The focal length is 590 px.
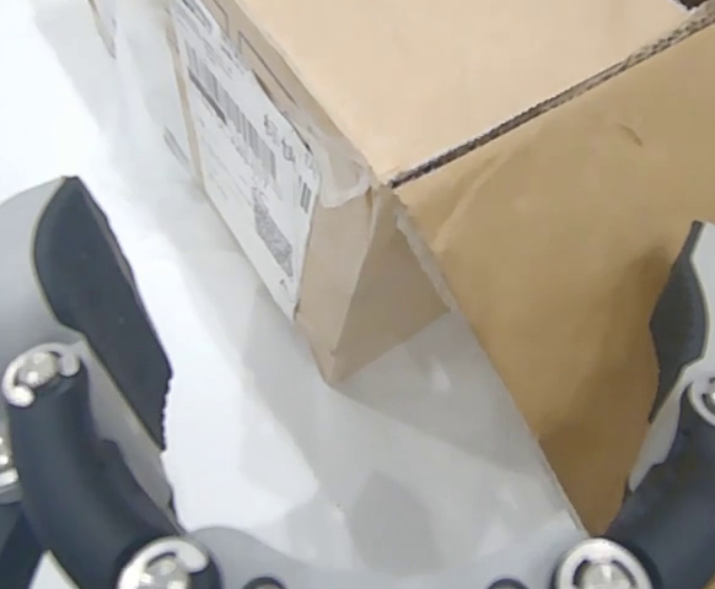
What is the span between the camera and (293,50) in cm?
12.4

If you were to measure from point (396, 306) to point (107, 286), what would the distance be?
0.116 metres

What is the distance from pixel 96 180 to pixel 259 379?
12.6 cm

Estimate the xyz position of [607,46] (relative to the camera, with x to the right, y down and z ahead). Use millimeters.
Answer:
(62, -61, 135)

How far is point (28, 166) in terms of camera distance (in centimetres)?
28.0

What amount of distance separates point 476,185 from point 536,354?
0.037 metres

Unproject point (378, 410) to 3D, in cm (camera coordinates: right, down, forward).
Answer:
(1.0, 4.7, 25.5)

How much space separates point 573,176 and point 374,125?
4.5 cm

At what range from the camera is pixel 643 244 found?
0.429 ft

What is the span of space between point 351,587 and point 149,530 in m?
0.026

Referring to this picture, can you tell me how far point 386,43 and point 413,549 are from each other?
188mm

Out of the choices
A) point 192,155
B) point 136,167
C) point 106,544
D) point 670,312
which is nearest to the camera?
point 106,544

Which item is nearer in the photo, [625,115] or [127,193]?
[625,115]

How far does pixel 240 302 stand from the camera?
0.266 meters

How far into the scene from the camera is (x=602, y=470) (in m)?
0.134

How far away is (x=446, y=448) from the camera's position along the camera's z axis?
0.824 ft

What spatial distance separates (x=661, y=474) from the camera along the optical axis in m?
0.080

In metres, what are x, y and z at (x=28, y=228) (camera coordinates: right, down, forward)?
(-0.052, -0.010, 0.093)

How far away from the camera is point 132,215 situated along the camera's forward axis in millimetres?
276

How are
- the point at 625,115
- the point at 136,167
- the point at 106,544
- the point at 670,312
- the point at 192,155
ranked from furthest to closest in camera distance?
1. the point at 136,167
2. the point at 192,155
3. the point at 625,115
4. the point at 670,312
5. the point at 106,544

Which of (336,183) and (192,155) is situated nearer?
(336,183)

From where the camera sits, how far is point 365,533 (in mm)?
238
